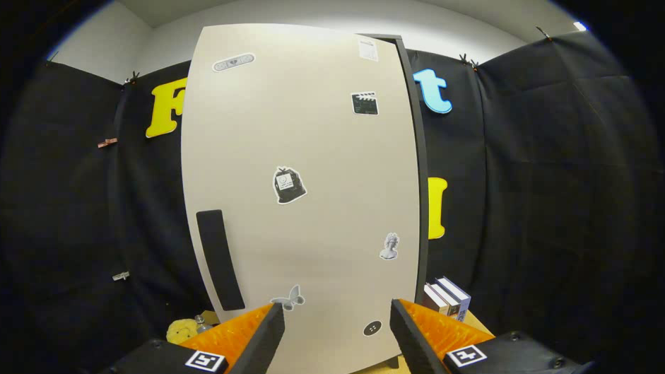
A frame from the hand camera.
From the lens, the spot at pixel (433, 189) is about thirty-three inches away.
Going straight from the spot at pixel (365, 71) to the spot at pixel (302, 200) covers ten inches.
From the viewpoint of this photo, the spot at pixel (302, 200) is twelve inches away.
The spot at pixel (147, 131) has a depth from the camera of twenty-nine inches.
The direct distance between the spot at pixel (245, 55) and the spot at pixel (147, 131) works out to thirty-two inches.
